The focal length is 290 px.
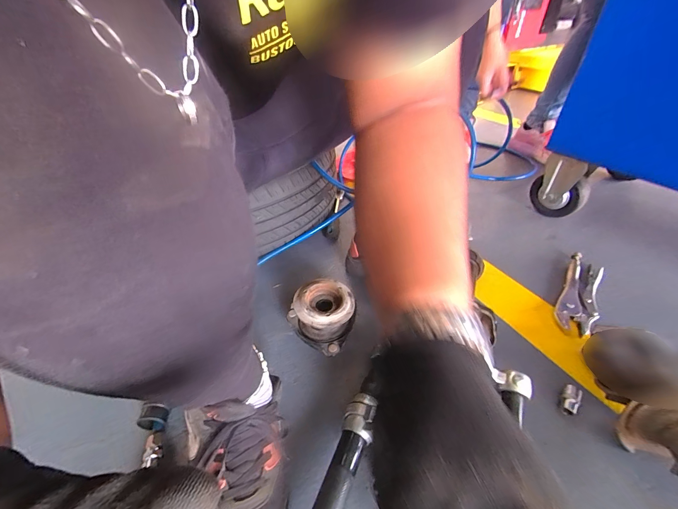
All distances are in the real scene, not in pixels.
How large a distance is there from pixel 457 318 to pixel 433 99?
19.1cm

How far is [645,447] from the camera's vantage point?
36.4cm

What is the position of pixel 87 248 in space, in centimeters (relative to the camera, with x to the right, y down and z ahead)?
(-9.0, -0.2, 10.5)

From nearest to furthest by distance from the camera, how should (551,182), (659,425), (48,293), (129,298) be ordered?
(48,293) < (129,298) < (659,425) < (551,182)

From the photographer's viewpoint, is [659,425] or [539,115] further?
[539,115]

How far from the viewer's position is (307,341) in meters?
0.480

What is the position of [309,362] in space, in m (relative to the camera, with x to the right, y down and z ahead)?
(-0.050, 0.183, 0.495)

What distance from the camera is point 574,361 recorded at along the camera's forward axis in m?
0.460

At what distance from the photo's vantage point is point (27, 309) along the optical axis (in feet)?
0.349

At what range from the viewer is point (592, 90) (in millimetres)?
529

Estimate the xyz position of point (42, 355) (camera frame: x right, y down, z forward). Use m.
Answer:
(-0.127, 0.043, 0.125)

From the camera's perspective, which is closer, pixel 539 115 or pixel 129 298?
pixel 129 298

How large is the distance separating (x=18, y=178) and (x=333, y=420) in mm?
442

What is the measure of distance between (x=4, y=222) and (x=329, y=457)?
427mm

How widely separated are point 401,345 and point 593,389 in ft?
1.474

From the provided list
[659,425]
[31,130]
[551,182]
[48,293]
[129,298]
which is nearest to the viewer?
[31,130]

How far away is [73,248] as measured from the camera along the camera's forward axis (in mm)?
102

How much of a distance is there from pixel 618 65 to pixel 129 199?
2.279ft

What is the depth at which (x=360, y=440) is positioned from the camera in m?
0.359

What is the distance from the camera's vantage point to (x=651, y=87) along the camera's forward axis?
1.150ft

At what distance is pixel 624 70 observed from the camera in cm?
44.1

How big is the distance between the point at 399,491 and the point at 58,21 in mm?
182

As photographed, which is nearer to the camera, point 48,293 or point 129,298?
point 48,293
